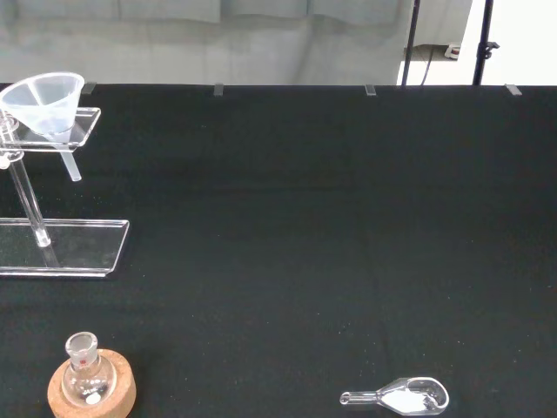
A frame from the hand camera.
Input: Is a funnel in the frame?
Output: yes
